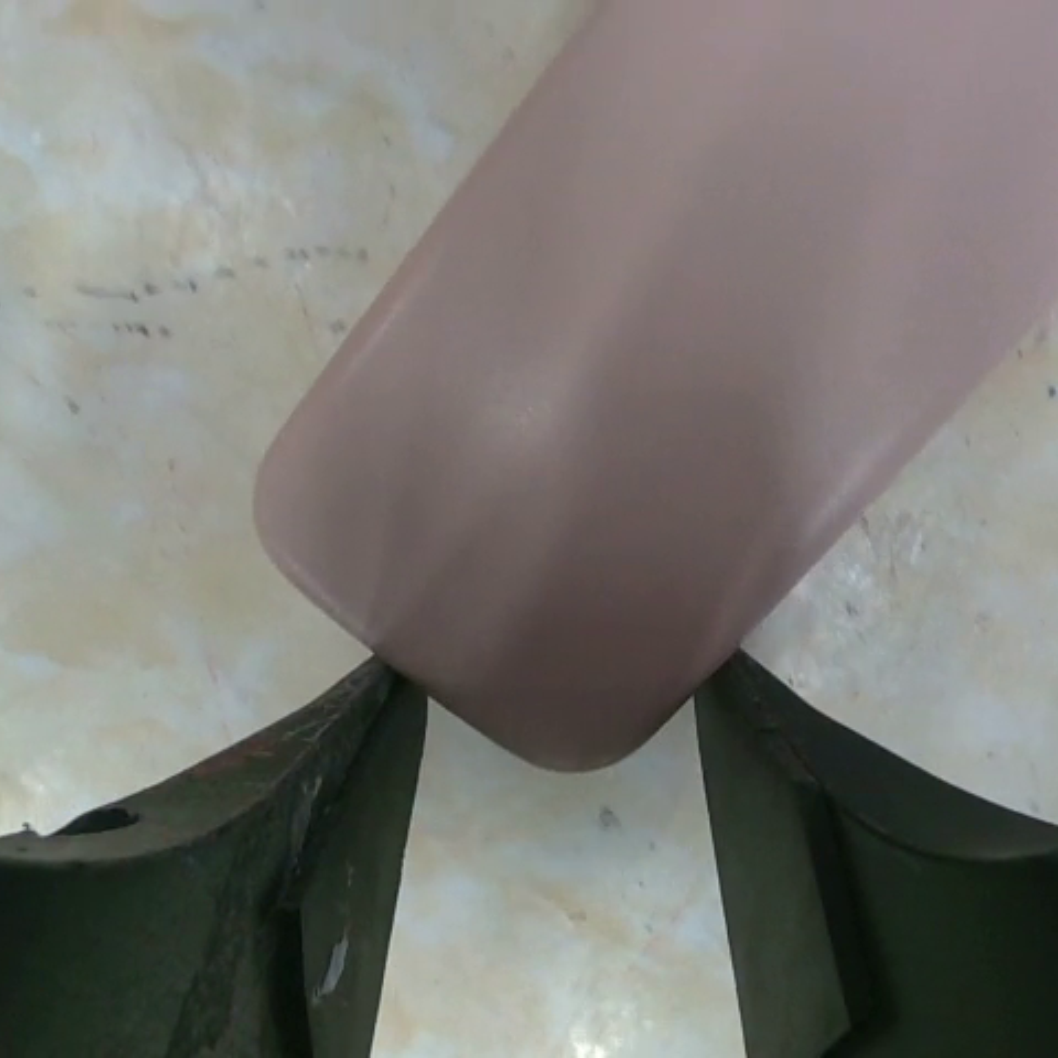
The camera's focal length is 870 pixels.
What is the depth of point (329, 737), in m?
0.097
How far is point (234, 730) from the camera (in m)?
0.158
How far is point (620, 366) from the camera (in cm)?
11.5
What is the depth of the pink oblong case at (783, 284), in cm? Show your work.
Actual size ≈ 7.0 cm
Opposite edges: (551, 69), (936, 426)
Size in pixels = sqrt((936 - 551)^2 + (426 - 69)^2) = 525 px
Depth = focal length * actual size / size in pixels = 870 * 7.0 / 525 = 11.6 cm
